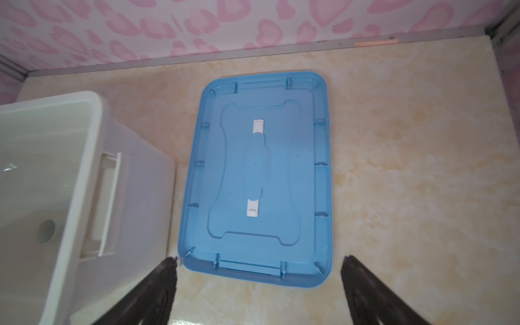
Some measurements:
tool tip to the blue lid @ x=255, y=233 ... 8 in
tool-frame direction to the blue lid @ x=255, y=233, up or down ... down
